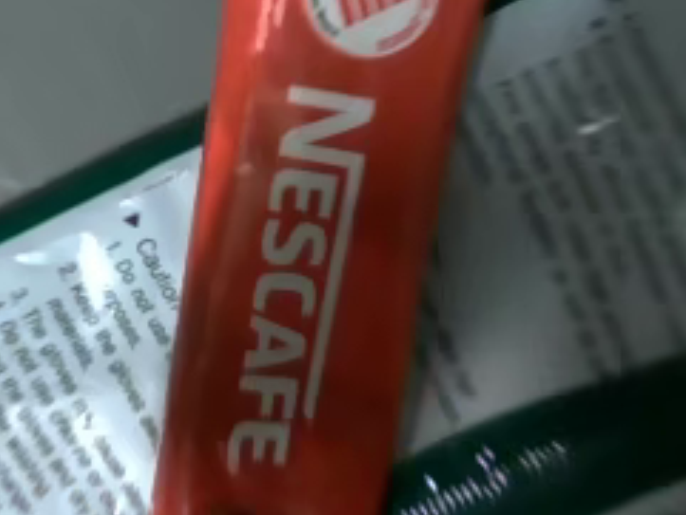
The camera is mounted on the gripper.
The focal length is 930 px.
Query: Say the depth of the point at column 177, row 1.
(A) 121 millimetres
(B) 62 millimetres
Result: A
Query: Say the depth of the point at column 328, row 214.
(A) 25 millimetres
(B) 112 millimetres
(C) 53 millimetres
(D) 12 millimetres
Result: B
Query: Say the depth of the point at column 496, row 143.
(A) 58 millimetres
(B) 124 millimetres
(C) 28 millimetres
Result: B
Query: Say the depth of the point at column 46, row 66.
(A) 57 millimetres
(B) 255 millimetres
(C) 121 millimetres
Result: C
